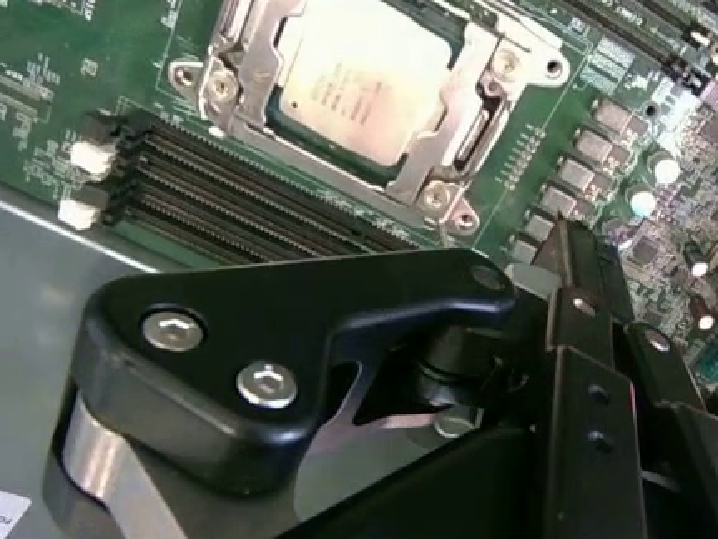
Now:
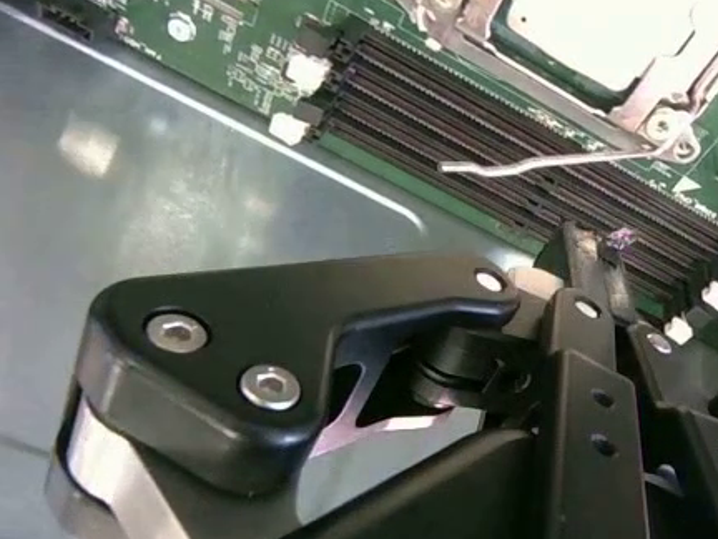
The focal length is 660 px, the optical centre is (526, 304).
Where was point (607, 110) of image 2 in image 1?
[383, 185]
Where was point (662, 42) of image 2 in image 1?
[419, 120]
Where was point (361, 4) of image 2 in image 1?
[151, 100]
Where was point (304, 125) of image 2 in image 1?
[94, 210]
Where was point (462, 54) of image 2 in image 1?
[249, 141]
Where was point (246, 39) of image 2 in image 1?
[41, 135]
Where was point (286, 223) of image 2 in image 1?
[69, 303]
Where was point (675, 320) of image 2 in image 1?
hidden
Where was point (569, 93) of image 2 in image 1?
[349, 173]
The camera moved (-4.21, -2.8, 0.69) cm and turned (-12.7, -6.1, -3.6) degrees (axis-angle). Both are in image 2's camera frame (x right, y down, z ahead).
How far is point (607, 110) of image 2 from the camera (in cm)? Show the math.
Match in image 1: (383, 185)
Lens distortion: small
Without the rotation = (383, 185) rotated by (12.7, 6.1, 3.6) degrees = (461, 21)
Disparity in x = 461 − 607 = -146 px
Pixels from centre = 461 − 526 = -65 px
Depth = (focal length × move right − pixels from centre × move ahead) ÷ disparity = (660 × (-4.21) − (-65) × 0.69) ÷ (-146) = (-2778.6 − (-44.85)) ÷ (-146) = -2733.75 ÷ (-146) = 18.7 cm
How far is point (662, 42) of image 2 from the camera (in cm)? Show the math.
Match in image 1: (419, 120)
Lens distortion: small
Without the rotation = (419, 120) rotated by (12.7, 6.1, 3.6) degrees = (501, -53)
Disparity in x = 501 − 662 = -161 px
Pixels from centre = 501 − 526 = -25 px
Depth = (focal length × move right − pixels from centre × move ahead) ÷ disparity = (660 × (-4.21) − (-25) × 0.69) ÷ (-161) = (-2778.6 − (-17.25)) ÷ (-161) = -2761.35 ÷ (-161) = 17.2 cm
